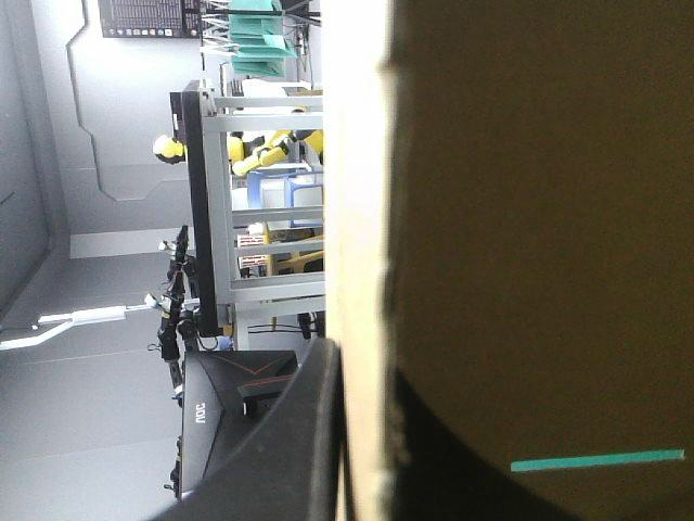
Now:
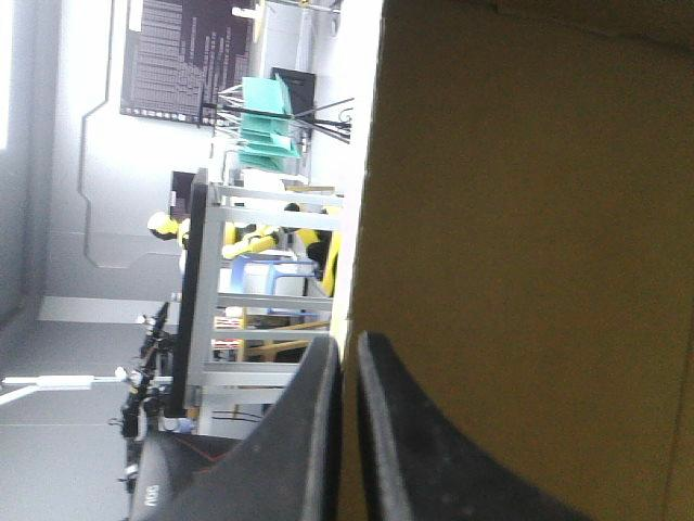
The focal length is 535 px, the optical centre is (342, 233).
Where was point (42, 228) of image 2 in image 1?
[52, 168]
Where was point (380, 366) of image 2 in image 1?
on the gripper
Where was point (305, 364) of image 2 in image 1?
on the gripper
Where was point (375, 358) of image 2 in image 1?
on the gripper
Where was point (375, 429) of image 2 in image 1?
on the gripper
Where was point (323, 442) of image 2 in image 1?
on the gripper
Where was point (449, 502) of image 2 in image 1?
on the gripper
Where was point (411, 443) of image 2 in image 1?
on the gripper
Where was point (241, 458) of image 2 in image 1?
on the gripper
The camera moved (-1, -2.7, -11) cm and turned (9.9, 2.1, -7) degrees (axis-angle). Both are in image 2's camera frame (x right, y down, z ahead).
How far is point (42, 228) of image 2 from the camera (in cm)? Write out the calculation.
Match in image 1: (52, 168)
Lens distortion: small
Without the rotation = (52, 168) rotated by (-9.9, -2.1, 7) degrees = (34, 224)
Parallax in x = 34 - 42 = -8 px, too small to triangulate
Depth by eye: about 447.9 cm
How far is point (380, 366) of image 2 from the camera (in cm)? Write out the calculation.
Match in image 1: it moves with the camera, so can't triangulate
Depth by eye: about 9.9 cm
